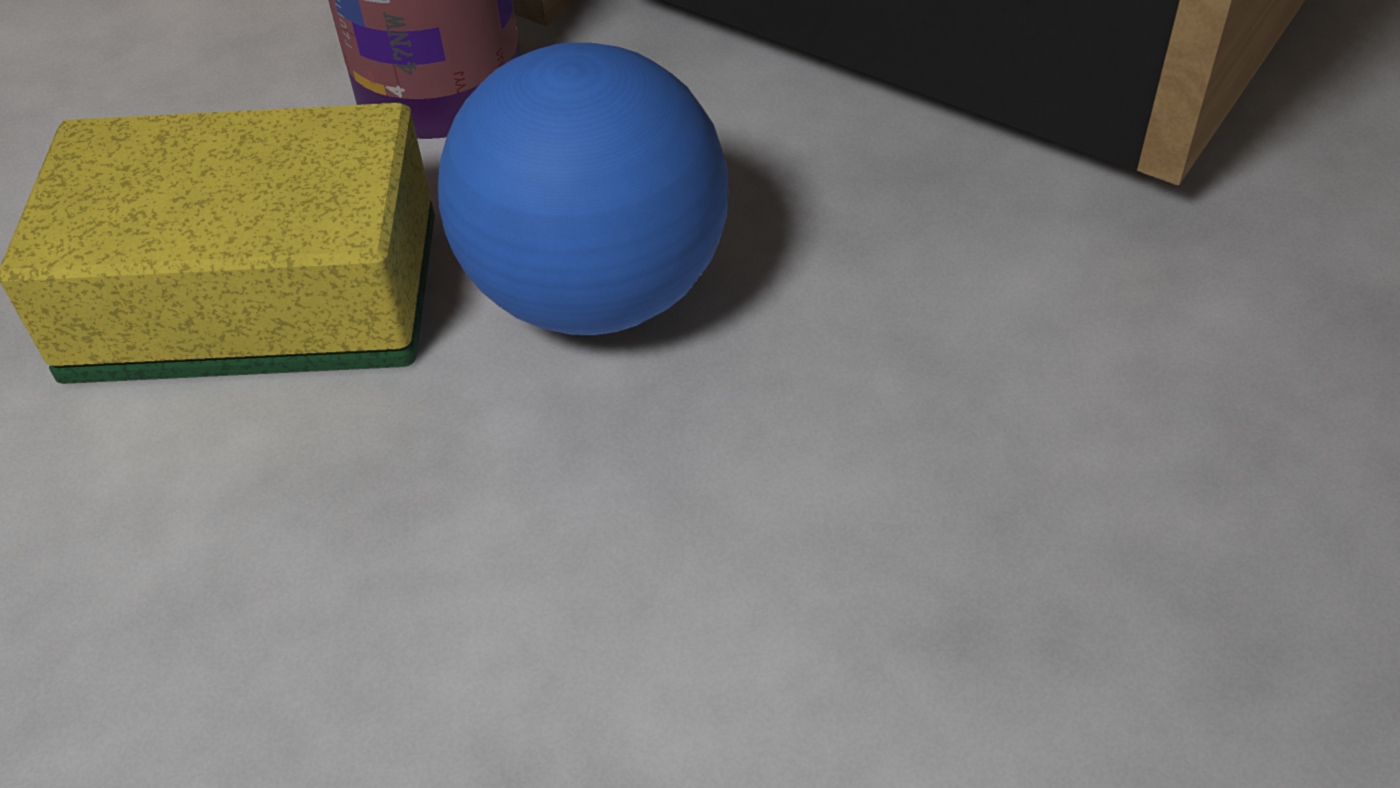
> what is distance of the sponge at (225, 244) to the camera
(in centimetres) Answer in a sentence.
The sponge at (225, 244) sits 34.5 centimetres from the camera.
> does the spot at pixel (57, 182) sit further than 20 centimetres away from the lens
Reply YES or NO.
YES.
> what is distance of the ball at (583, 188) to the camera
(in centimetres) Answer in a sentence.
The estimated depth of the ball at (583, 188) from the camera is 32.4 centimetres.
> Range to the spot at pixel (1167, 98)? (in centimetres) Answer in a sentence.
The camera sees the spot at pixel (1167, 98) at a depth of 37.2 centimetres.
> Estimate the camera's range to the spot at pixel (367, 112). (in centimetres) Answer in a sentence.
Seen from the camera, the spot at pixel (367, 112) lies at a depth of 37.7 centimetres.
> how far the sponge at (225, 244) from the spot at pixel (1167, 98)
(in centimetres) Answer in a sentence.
The estimated distance from the spot at pixel (1167, 98) to the sponge at (225, 244) is 24.1 centimetres.
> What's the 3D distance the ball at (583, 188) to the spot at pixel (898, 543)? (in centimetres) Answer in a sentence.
The estimated distance from the spot at pixel (898, 543) to the ball at (583, 188) is 10.9 centimetres.
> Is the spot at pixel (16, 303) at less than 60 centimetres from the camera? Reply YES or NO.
YES.
